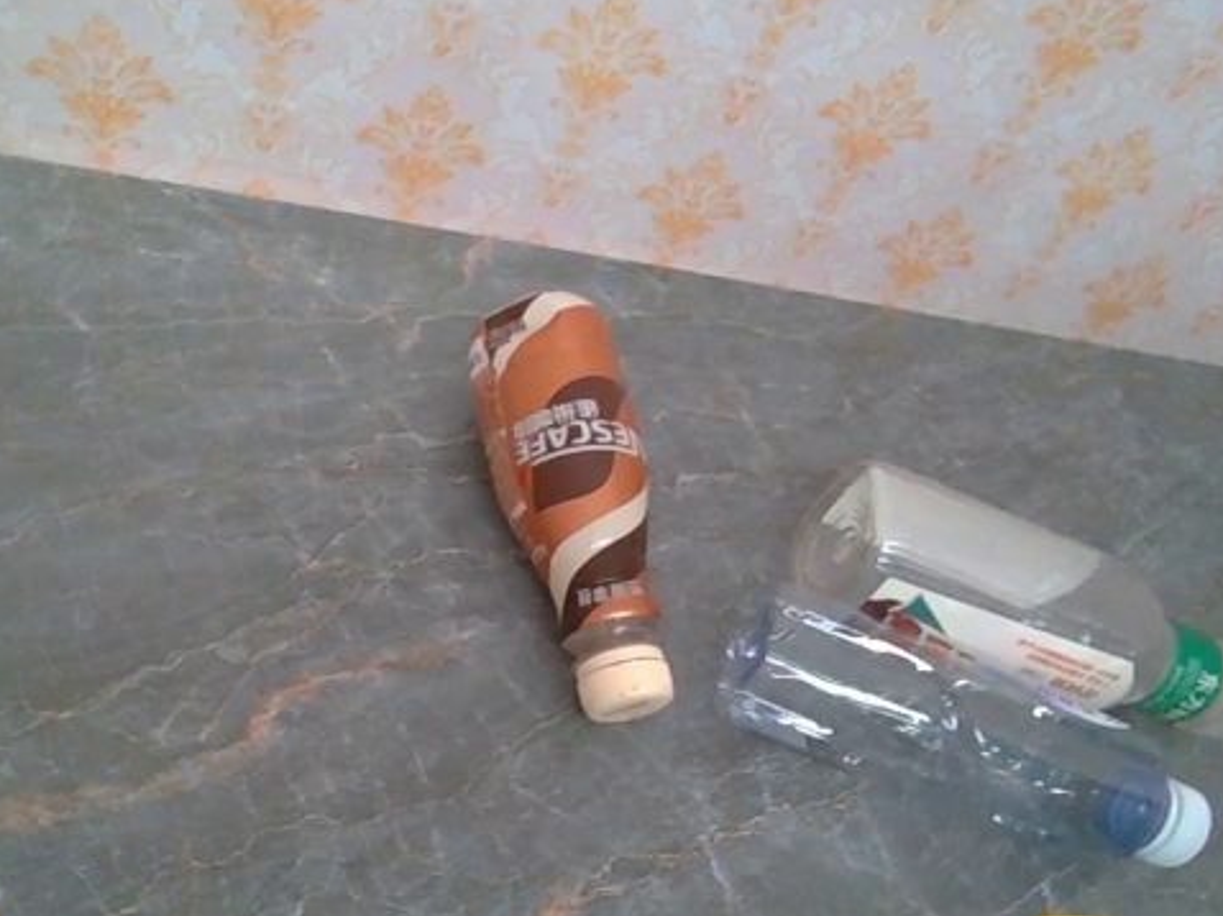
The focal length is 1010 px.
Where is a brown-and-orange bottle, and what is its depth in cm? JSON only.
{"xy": [556, 420], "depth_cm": 36.6}
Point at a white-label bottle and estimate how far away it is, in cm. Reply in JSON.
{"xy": [932, 561], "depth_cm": 36.9}
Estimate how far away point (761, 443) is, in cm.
47.8
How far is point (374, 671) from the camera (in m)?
0.350
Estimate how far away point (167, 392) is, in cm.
39.4
